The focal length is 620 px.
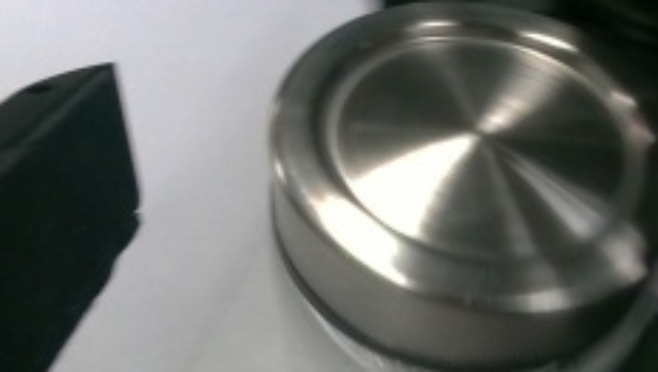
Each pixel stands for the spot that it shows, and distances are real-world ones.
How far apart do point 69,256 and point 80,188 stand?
1.1 centimetres

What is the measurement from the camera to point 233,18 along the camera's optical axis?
1.234 feet

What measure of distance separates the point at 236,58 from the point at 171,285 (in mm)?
142

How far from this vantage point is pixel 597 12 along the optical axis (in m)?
0.12

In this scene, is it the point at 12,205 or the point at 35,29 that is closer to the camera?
the point at 12,205

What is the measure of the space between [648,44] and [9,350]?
0.12 metres

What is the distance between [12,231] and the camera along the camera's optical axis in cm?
8.9

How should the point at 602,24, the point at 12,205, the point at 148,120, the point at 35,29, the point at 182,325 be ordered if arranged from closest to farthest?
the point at 12,205
the point at 602,24
the point at 182,325
the point at 148,120
the point at 35,29

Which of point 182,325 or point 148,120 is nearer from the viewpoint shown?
point 182,325

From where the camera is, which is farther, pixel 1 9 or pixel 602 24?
pixel 1 9

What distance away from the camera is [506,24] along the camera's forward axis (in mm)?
101

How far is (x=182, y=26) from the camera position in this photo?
0.37 meters

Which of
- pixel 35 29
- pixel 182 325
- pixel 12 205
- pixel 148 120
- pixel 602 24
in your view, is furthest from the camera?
pixel 35 29

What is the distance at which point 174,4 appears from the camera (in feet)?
1.26

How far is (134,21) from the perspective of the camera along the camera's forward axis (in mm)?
372

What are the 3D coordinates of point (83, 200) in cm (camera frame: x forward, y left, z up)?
(10.2, 3.8, -0.2)

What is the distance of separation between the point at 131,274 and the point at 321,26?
18.3cm

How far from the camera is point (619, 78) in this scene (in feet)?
0.30

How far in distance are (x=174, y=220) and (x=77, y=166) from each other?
192mm

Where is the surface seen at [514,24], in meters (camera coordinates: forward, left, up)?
(0.101, -0.032, 0.028)

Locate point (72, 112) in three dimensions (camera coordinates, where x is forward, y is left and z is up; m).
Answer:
(0.098, 0.039, 0.011)

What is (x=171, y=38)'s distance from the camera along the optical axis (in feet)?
1.19

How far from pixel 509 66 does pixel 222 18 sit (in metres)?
0.31
